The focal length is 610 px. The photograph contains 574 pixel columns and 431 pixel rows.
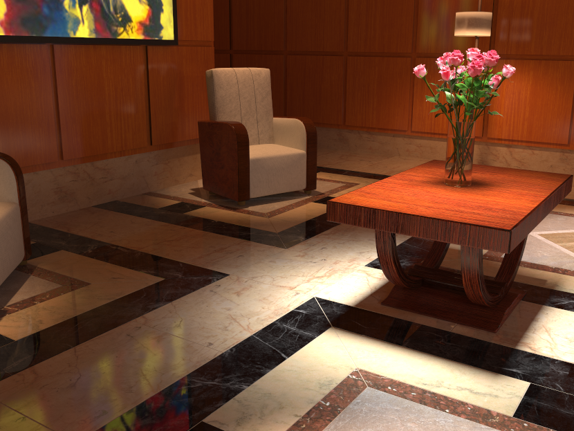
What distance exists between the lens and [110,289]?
116 inches

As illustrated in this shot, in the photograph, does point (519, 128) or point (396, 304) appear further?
point (519, 128)

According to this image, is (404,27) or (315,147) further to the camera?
(404,27)

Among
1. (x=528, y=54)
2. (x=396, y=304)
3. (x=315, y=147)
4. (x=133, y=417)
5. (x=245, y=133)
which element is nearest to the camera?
(x=133, y=417)

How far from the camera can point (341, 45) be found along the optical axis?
6.67 meters

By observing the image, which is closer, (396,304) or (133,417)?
(133,417)

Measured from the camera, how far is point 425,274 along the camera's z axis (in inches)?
112

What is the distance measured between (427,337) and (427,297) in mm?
327

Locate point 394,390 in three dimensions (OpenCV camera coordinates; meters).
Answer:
(0.36, 0.59, 2.07)

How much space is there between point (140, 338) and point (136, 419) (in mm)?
559

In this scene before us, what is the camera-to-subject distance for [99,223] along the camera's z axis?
13.2 ft

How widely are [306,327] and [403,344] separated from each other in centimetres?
40

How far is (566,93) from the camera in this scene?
549 cm

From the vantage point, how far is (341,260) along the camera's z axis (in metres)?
3.34

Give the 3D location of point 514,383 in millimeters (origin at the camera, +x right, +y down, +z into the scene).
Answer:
(792, 584, 2112)

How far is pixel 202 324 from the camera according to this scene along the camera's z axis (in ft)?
8.43

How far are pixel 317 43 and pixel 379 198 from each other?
15.6 ft

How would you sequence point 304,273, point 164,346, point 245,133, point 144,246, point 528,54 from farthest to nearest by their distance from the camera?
1. point 528,54
2. point 245,133
3. point 144,246
4. point 304,273
5. point 164,346

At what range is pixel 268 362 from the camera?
7.43ft

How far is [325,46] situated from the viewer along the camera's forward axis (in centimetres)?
679

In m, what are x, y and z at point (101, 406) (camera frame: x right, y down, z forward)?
(-0.59, 0.61, 1.99)

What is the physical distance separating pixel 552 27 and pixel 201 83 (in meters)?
3.18

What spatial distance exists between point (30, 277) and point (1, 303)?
32 cm
